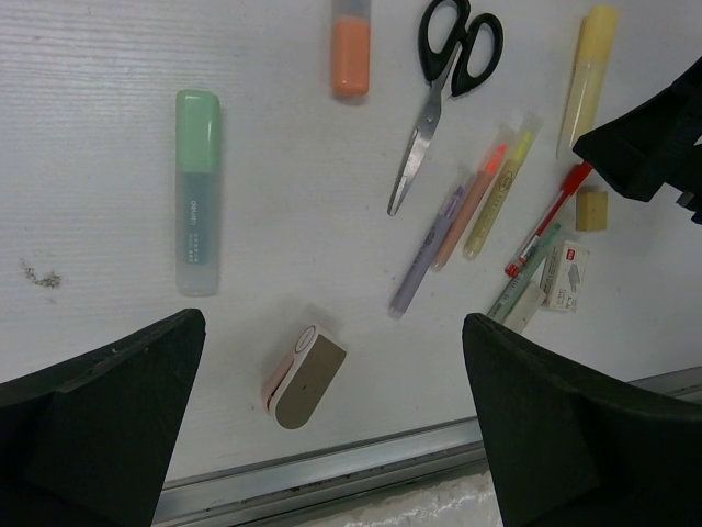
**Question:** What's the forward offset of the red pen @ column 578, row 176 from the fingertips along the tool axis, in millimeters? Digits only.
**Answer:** 197

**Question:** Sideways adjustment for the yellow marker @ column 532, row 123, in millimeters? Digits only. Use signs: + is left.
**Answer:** -149

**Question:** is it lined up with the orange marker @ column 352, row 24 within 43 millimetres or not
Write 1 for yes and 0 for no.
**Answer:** 1

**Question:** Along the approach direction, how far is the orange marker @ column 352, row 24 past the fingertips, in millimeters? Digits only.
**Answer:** 199

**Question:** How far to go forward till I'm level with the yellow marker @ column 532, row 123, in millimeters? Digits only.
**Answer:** 216

